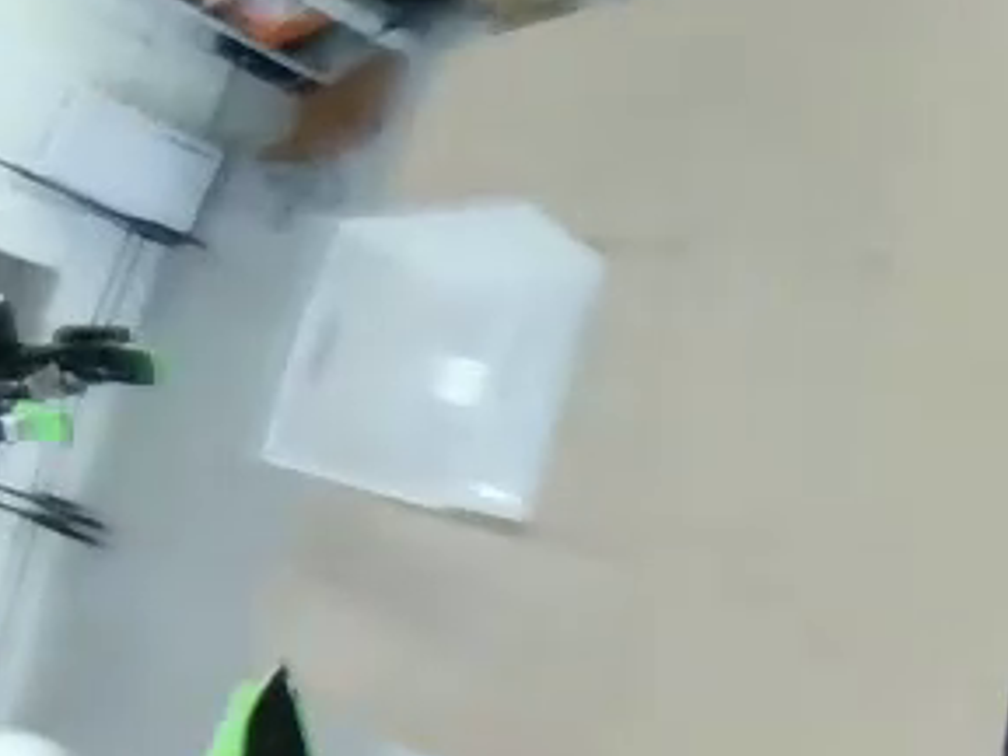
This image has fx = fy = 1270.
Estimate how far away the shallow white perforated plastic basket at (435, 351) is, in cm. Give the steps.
Real span: about 23.6 cm
Edge pixels: (392, 495), (479, 203)
Span in pixels = sqrt((479 - 392)^2 + (495 - 203)^2) = 305 px
Distance from the camera = focal length * real span / span in pixels = 1270 * 23.6 / 305 = 98.3 cm
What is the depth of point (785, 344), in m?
0.728
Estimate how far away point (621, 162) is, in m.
0.909
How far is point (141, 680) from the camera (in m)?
3.116
